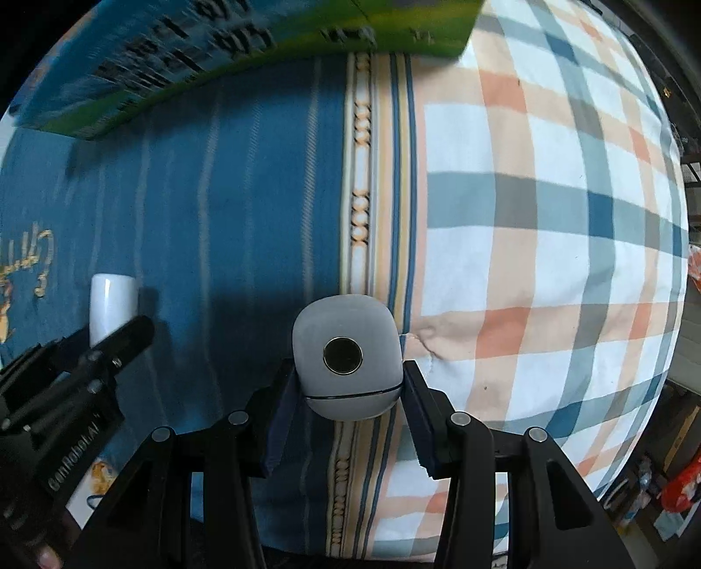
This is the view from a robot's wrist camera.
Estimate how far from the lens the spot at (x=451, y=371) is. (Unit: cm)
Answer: 15.0 cm.
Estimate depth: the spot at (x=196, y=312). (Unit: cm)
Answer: 16.2 cm.
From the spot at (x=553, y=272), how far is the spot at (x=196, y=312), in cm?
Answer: 23.4 cm.
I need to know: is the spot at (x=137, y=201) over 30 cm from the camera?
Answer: No.
